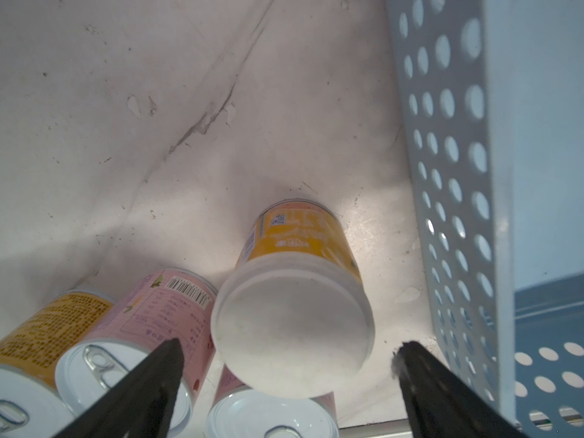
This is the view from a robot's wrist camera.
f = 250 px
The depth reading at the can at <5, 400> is 144 mm.
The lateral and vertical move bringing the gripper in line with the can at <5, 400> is 169 mm left and 68 mm down.
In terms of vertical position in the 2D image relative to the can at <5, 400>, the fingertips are further up.
